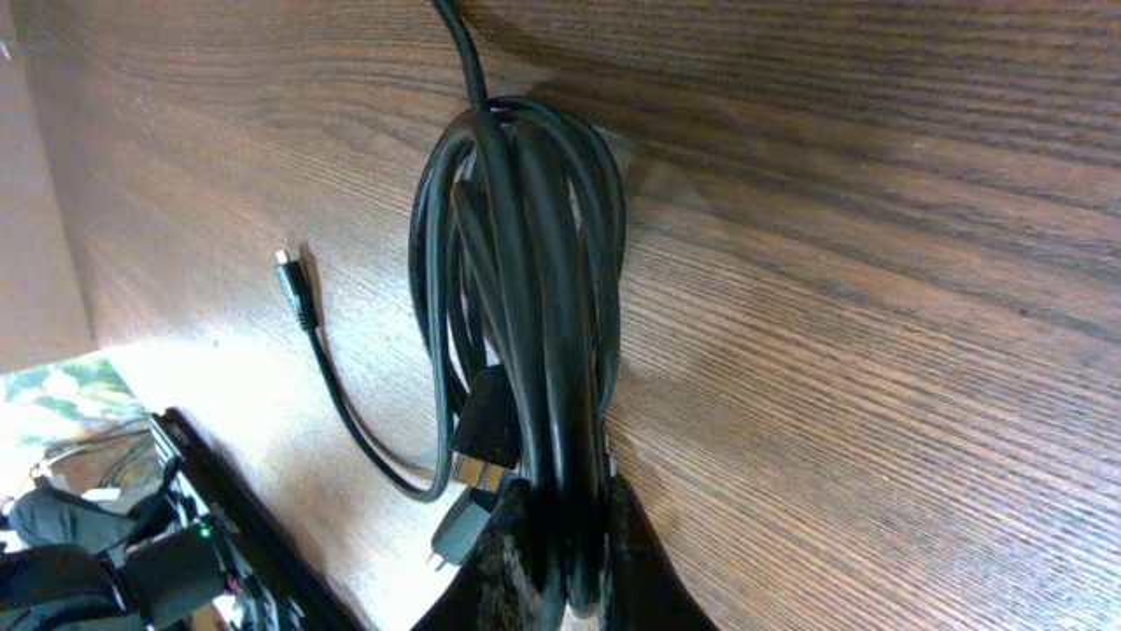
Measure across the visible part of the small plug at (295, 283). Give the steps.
True span ≈ 4.9 cm
Edges: (280, 250), (315, 327)
Span in the image = sqrt((315 - 280)^2 + (327 - 250)^2) = 85 px
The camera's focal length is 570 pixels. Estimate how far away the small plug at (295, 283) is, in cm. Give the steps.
Distance from the camera = focal length * true span / span in the image = 570 * 4.9 / 85 = 32.9 cm
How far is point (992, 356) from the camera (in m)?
0.114
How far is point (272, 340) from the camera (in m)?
0.364
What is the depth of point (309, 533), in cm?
40.0
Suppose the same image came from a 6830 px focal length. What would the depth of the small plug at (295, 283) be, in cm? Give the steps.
Distance from the camera = focal length * true span / span in the image = 6830 * 4.9 / 85 = 393.7 cm
